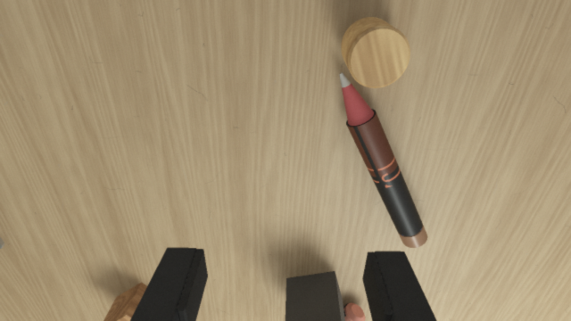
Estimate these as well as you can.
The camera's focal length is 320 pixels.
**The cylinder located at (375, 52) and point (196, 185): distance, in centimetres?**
13.1

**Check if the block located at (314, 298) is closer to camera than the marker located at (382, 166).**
No.

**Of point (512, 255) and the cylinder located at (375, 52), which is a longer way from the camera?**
point (512, 255)

